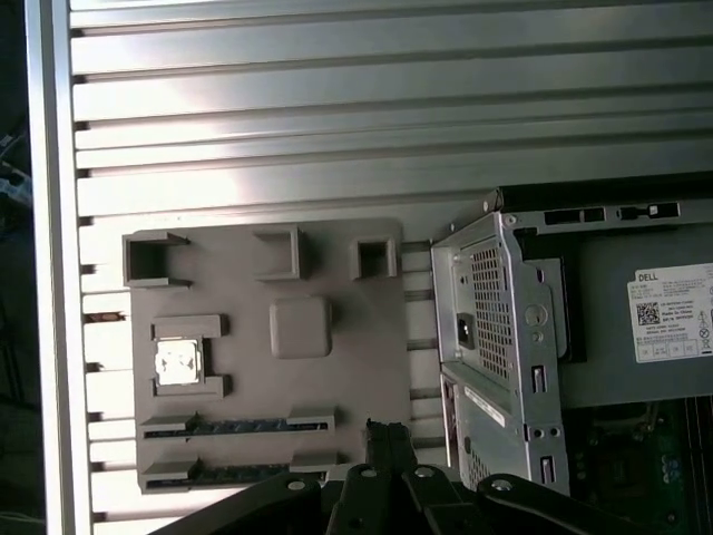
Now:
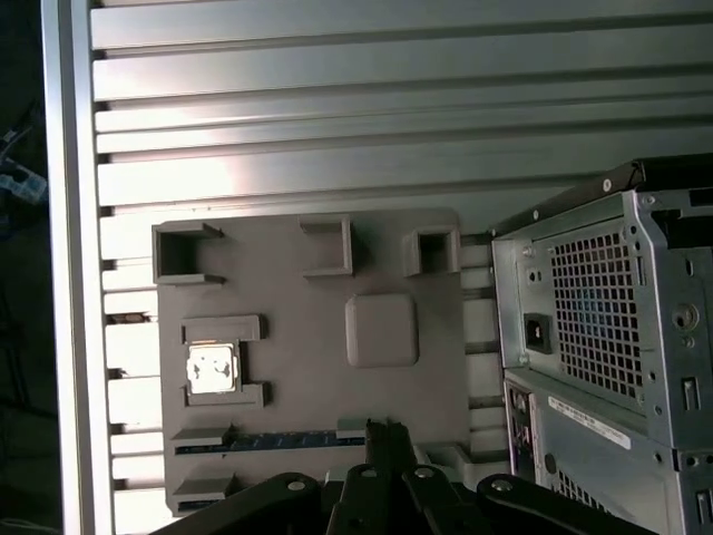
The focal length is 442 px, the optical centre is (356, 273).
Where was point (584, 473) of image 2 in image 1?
[485, 450]
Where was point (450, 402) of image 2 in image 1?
[393, 393]
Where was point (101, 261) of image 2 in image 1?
[81, 266]
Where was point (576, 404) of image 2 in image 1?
[480, 391]
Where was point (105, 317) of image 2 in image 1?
[84, 316]
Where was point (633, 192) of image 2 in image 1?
[498, 213]
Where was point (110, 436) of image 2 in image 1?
[88, 423]
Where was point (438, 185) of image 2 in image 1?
[384, 197]
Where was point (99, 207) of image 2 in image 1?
[79, 217]
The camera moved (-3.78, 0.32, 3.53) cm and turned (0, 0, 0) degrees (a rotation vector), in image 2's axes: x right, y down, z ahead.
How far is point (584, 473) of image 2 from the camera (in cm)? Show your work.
In image 1: (485, 450)
Lens distortion: small
Corrected for the turn = (485, 450) rotated by (0, 0, 0) degrees = (485, 450)
Disparity in x = 485 - 584 = -99 px
Pixels from centre = 485 - 356 = 129 px
Depth = (focal length × move right - pixels from centre × move ahead) / disparity = (442 × (-3.78) - 129 × 3.53) / (-99) = (-1670.76 - 455.37) / (-99) = -2126.13 / (-99) = 21.5 cm
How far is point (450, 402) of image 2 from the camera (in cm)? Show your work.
In image 1: (393, 393)
Lens distortion: small
Corrected for the turn = (393, 393) rotated by (0, 0, 0) degrees = (393, 393)
Disparity in x = 393 - 450 = -57 px
Pixels from centre = 393 - 356 = 37 px
Depth = (focal length × move right - pixels from centre × move ahead) / disparity = (442 × (-3.78) - 37 × 3.53) / (-57) = (-1670.76 - 130.61) / (-57) = -1801.37 / (-57) = 31.6 cm
